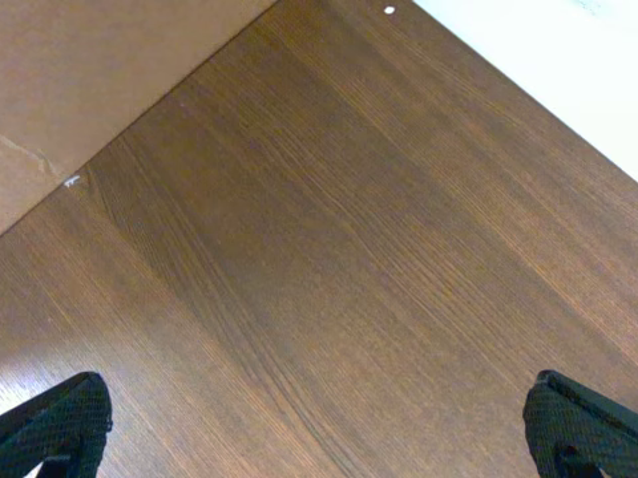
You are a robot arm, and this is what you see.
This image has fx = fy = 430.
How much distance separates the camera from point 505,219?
44.0cm
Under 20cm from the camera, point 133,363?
no
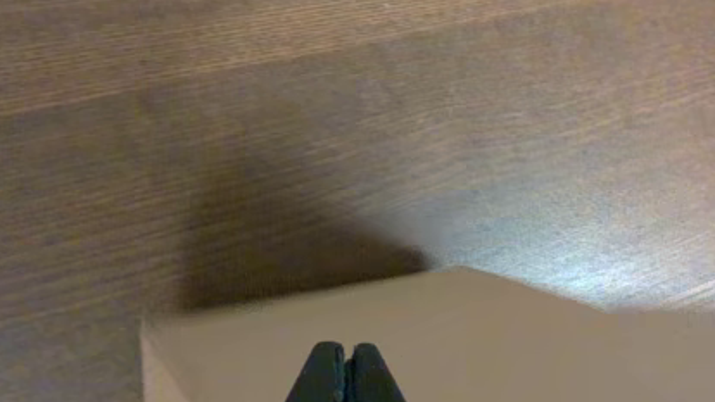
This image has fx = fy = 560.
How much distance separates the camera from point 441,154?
36.8cm
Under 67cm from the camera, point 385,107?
yes
